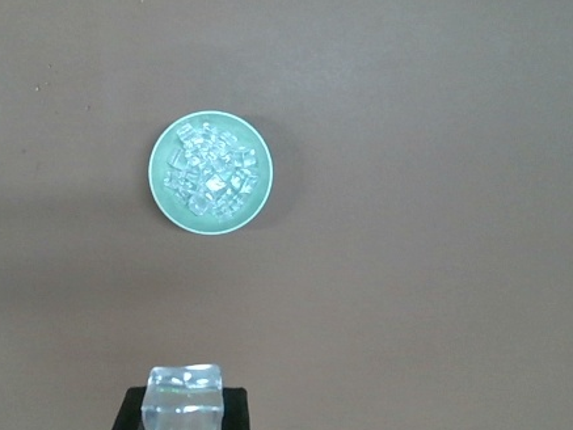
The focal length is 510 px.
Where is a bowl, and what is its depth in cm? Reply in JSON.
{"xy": [203, 224], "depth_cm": 57.6}
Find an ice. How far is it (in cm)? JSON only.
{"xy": [182, 408], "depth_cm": 13.8}
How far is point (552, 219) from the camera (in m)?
0.609
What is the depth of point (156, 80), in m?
0.579
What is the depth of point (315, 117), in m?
0.586
